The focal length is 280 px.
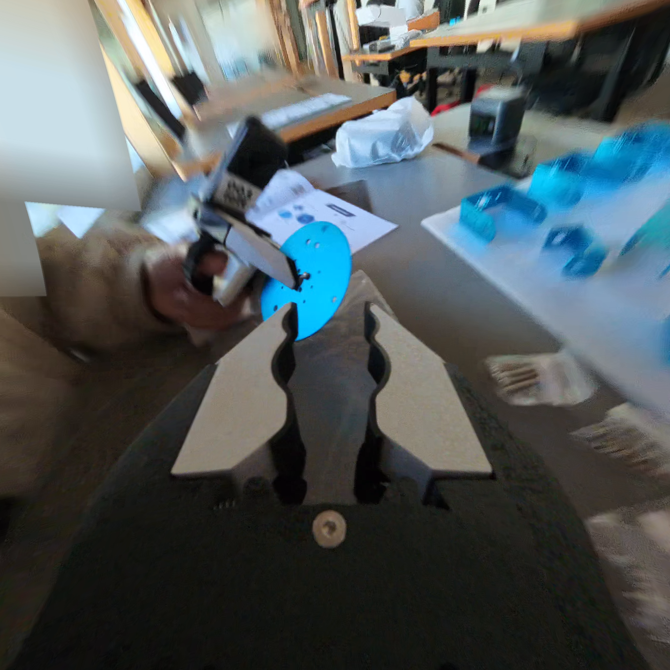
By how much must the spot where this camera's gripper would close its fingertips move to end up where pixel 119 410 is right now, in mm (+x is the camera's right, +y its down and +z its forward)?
(-199, 85, 108)

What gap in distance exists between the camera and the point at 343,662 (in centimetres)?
3.7

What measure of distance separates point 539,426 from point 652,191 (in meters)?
0.307

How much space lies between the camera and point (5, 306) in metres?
0.261

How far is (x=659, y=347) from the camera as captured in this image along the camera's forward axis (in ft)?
0.623

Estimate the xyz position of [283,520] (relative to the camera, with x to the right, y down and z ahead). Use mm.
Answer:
(-9, 33, 51)

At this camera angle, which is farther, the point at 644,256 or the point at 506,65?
the point at 506,65

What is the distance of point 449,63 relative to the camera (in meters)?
1.546

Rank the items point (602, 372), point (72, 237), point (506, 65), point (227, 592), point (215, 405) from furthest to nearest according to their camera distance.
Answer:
point (506, 65) > point (72, 237) > point (602, 372) > point (215, 405) > point (227, 592)

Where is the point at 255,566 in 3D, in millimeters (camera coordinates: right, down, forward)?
(-13, 37, 45)

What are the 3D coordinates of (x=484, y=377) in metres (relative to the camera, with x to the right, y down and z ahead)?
(0.110, 0.031, 0.206)

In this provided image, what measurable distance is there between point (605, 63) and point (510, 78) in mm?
2044

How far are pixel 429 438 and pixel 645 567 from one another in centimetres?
15.3

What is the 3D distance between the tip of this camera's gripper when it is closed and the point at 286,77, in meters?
2.549

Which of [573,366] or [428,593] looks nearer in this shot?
[428,593]

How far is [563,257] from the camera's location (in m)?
0.262

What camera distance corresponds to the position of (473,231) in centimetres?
31.6

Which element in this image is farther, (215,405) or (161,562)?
(215,405)

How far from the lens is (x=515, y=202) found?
315 millimetres

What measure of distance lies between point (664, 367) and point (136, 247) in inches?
17.92

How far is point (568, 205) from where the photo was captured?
12.01 inches

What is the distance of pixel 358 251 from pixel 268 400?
29.9 centimetres

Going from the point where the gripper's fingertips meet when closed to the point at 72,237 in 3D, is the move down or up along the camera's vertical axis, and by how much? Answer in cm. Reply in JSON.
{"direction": "up", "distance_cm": 9.6}

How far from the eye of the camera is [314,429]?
209 millimetres

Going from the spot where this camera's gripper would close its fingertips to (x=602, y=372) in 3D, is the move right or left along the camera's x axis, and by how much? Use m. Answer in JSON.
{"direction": "right", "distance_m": 0.180}

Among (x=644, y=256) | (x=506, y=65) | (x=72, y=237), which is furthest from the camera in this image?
(x=506, y=65)

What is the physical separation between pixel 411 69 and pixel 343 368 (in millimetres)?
2880
